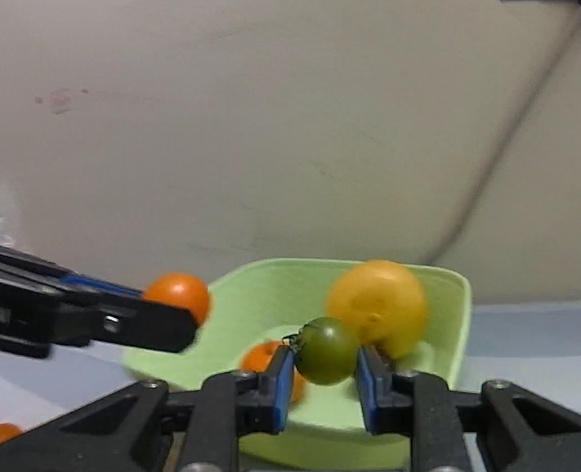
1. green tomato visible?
Yes.
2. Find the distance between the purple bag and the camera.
Purple bag not found.
